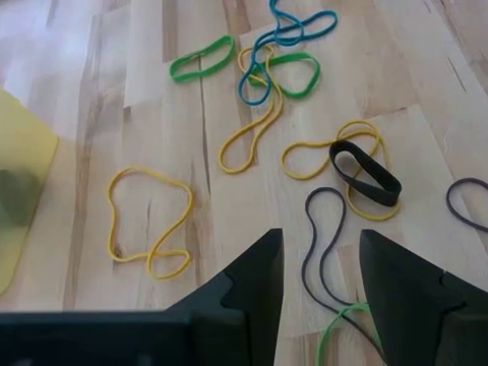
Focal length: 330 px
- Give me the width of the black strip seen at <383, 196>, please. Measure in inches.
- Looks like 0.9 inches.
